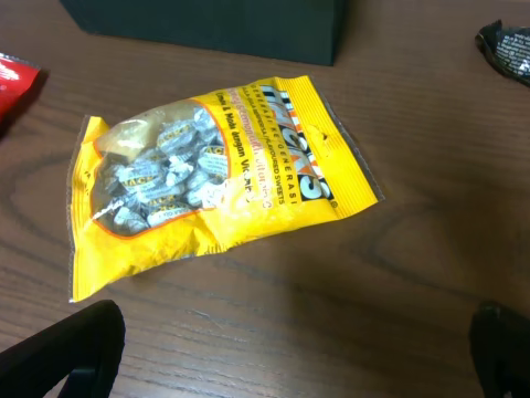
- How long does the yellow candy bag at (233,167) measure from end to end?
1: 25.7cm
2: 16.5cm
3: 40.2cm
- 2
- Would the yellow candy bag at (233,167) make it through a 4.1cm-wide passage?
1: No
2: Yes
- 1
